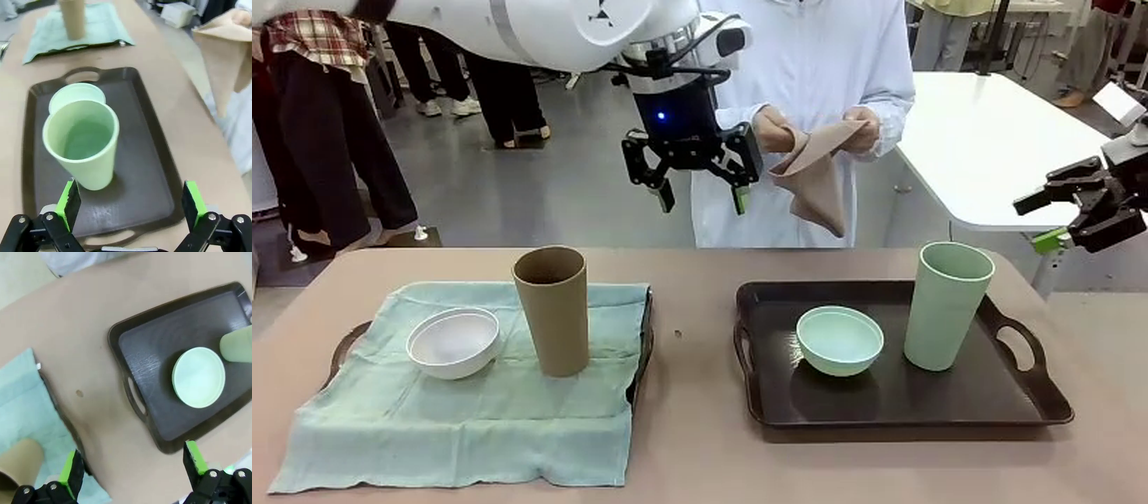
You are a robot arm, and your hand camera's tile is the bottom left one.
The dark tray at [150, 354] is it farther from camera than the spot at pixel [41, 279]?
No.
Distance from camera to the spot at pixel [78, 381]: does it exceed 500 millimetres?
No.
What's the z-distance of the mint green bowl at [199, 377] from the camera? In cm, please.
37.6 centimetres.
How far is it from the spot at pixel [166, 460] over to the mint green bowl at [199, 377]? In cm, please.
20.9 centimetres.
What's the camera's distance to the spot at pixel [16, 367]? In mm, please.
307 millimetres.
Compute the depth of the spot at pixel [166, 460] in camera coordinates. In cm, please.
41.8 centimetres.
